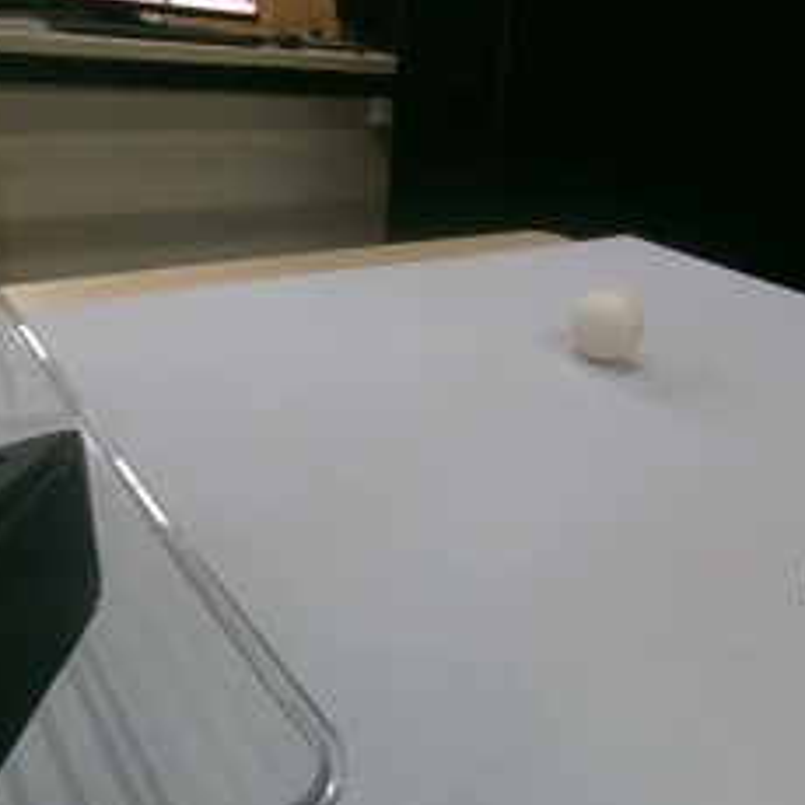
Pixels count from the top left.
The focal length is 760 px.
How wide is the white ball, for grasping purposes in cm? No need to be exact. 4
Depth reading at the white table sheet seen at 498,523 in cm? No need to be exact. 28
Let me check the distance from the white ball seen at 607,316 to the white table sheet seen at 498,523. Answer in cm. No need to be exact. 18
